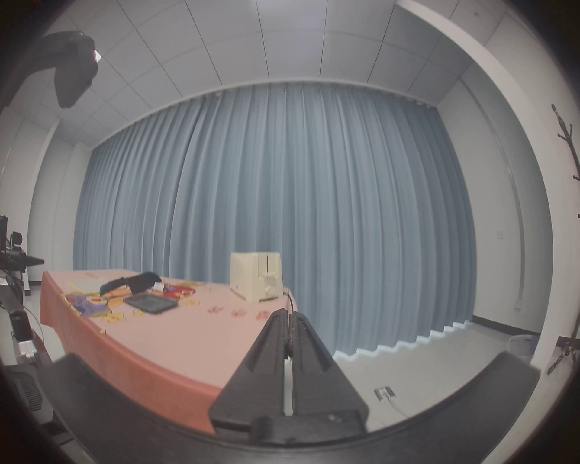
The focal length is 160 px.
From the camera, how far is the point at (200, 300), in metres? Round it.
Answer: 0.45 metres
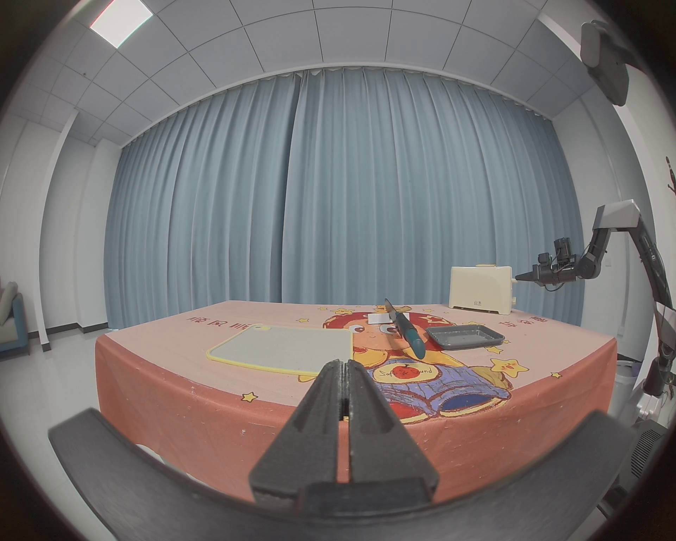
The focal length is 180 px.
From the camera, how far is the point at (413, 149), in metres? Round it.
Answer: 1.17 metres
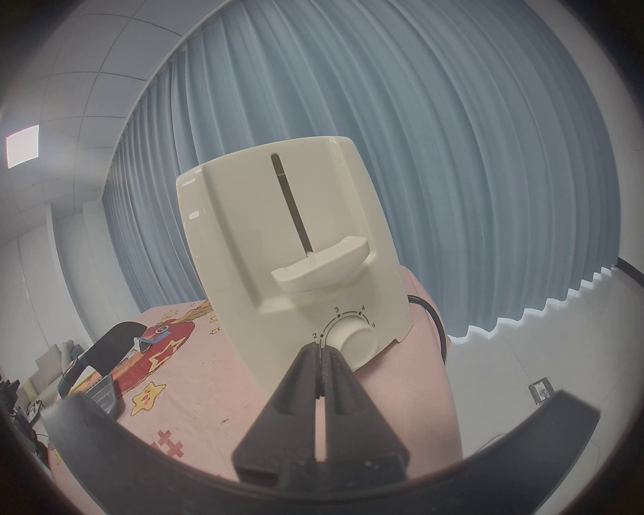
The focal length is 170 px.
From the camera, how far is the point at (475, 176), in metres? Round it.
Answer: 0.56 metres
